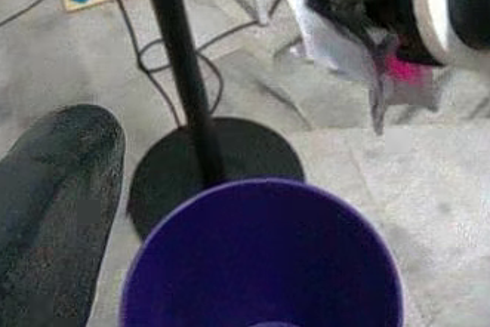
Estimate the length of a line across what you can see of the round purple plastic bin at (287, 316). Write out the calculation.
Real size ≈ 26.4 cm
Edge pixels: (122, 316), (401, 316)
Size in pixels = 401 - 122 = 279 px
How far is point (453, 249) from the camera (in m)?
0.91
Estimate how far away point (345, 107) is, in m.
1.09
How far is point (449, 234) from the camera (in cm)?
92.4
